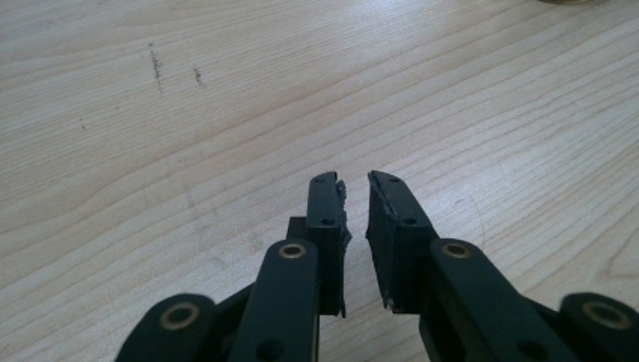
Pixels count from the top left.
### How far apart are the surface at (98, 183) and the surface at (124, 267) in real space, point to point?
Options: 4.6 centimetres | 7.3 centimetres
4.6 centimetres

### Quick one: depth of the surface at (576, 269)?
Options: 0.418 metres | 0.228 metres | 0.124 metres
0.124 metres

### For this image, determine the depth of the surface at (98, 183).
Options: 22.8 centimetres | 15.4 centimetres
15.4 centimetres

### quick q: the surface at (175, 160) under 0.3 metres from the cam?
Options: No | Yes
Yes

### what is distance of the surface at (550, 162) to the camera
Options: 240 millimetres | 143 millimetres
143 millimetres

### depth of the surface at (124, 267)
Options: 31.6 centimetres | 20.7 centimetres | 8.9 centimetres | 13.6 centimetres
13.6 centimetres

